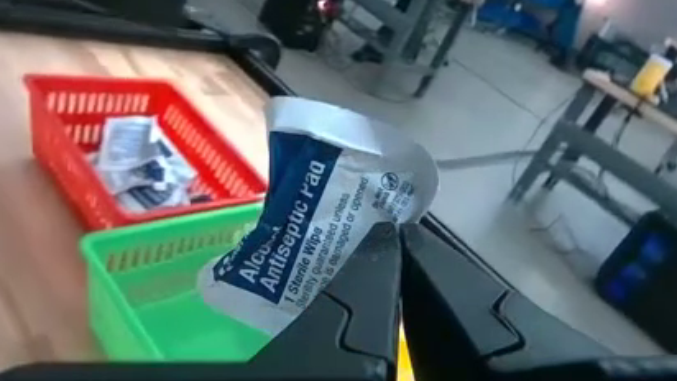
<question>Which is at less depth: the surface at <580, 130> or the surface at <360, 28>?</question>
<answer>surface at <580, 130></answer>
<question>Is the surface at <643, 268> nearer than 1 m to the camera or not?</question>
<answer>no</answer>
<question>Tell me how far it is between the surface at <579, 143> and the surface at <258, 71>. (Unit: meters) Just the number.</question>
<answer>2.56</answer>
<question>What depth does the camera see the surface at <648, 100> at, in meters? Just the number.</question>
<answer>2.59</answer>
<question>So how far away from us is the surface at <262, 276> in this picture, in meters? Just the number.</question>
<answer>0.11</answer>
